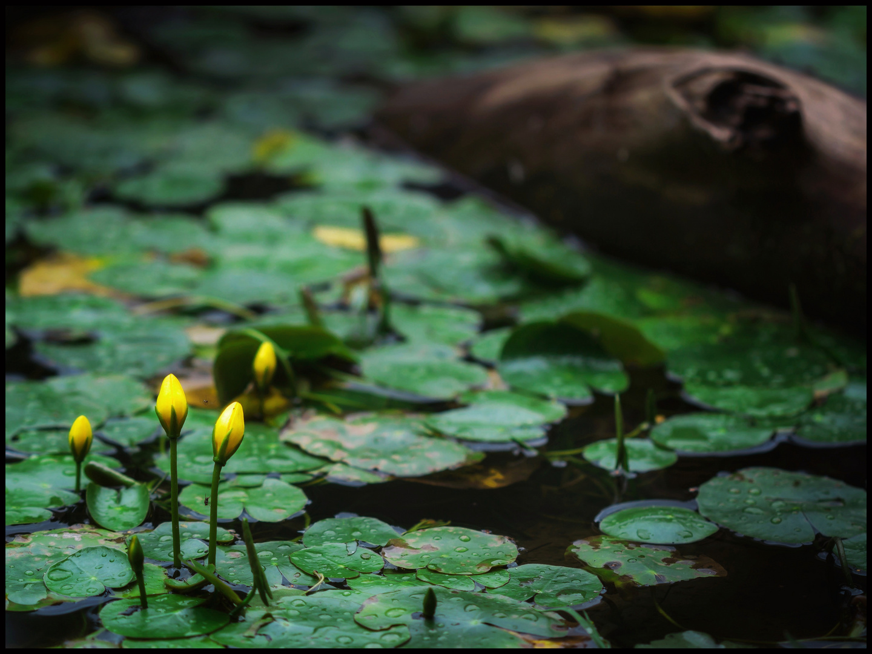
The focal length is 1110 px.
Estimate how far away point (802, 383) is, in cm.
66.8
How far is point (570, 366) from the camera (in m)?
0.69
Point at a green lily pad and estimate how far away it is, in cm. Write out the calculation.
Position in the image: (457, 610)
Endpoints: (364, 605), (562, 621)
Size in pixels = sqrt((562 - 364)**2 + (621 - 605)**2) = 199 px
True size ~ 8.3 cm
Depth = focal length * true size / size in pixels = 1110 * 8.3 / 199 = 46.3 cm
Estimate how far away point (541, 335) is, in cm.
69.1
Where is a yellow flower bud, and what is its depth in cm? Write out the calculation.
Position in the image: (171, 406)
Endpoints: (170, 375), (172, 438)
Size in pixels = sqrt((172 - 170)**2 + (438 - 375)**2) = 63 px
True size ~ 2.5 cm
Depth = focal length * true size / size in pixels = 1110 * 2.5 / 63 = 44.0 cm
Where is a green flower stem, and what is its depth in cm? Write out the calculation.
Position in the image: (174, 502)
Endpoints: (172, 439), (177, 567)
Size in pixels = sqrt((177 - 172)**2 + (567 - 439)**2) = 128 px
True size ~ 5.2 cm
Depth = focal length * true size / size in pixels = 1110 * 5.2 / 128 = 45.1 cm
